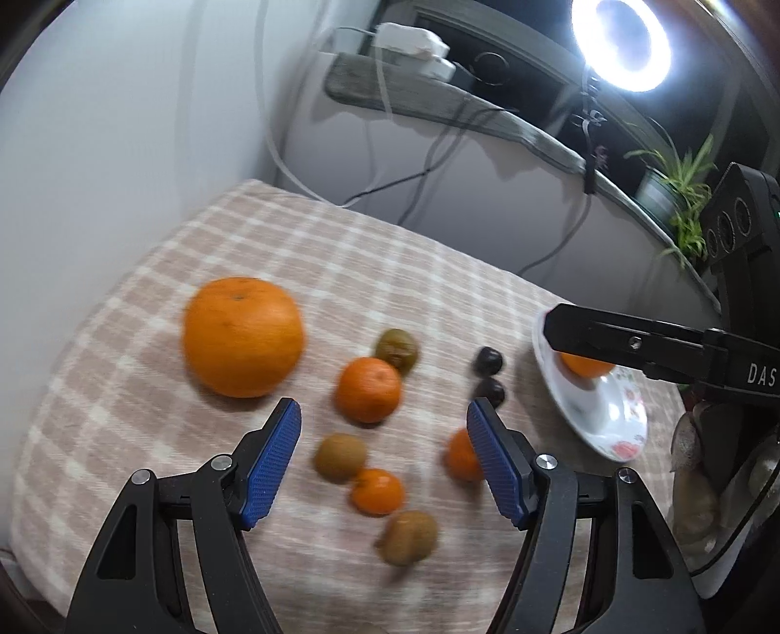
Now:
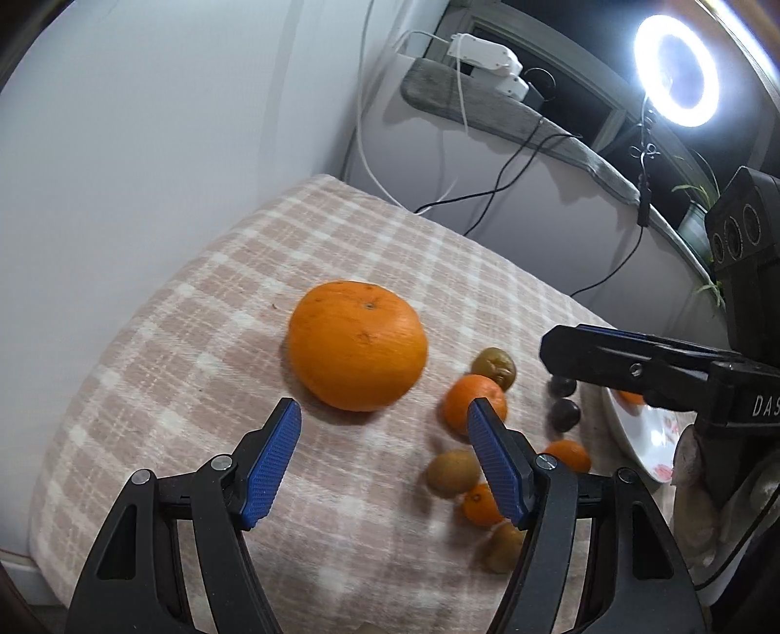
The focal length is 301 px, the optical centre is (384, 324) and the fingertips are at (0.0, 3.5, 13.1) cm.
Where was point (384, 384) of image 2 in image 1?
[254, 370]
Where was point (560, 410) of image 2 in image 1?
[484, 389]
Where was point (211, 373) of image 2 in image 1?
[129, 372]
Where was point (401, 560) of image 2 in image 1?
[286, 543]
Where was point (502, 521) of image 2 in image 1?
[403, 507]
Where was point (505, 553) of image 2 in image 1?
[395, 543]
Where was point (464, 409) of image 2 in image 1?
[350, 393]
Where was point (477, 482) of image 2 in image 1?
[363, 467]
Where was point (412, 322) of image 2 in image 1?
[282, 309]
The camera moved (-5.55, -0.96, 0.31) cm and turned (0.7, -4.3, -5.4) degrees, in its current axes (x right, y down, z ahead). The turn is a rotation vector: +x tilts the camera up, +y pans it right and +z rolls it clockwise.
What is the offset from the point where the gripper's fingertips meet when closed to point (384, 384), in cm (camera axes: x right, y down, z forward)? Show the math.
Match in image 1: (254, 370)
Lens distortion: too large to triangulate
Estimated depth ≈ 13.4 cm
Right of the camera = (x − centre x) × depth ÷ focal length = (384 − 384) × 13.4 ÷ 301 = 0.0 cm
Down from the camera = (y − centre y) × depth ÷ focal length = (384 − 324) × 13.4 ÷ 301 = 2.7 cm
Offset = (right, down, depth) − fingertips = (0.0, 2.7, 13.4) − (0.0, 3.5, 13.1) = (0.0, -0.8, 0.3) cm
If I closed now, would that point be between the fingertips? maybe
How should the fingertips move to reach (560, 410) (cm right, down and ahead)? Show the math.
Match in image 1: (484, 389)
Lens distortion: too large to triangulate
Estimated depth ≈ 19.6 cm
Right of the camera ≈ 13.6 cm
Down from the camera ≈ 6.6 cm
Offset = (right, down, depth) − fingertips = (13.6, 6.6, 19.6) − (0.0, 3.5, 13.1) = (13.6, 3.1, 6.5) cm
If I closed now, would that point be between the fingertips? no
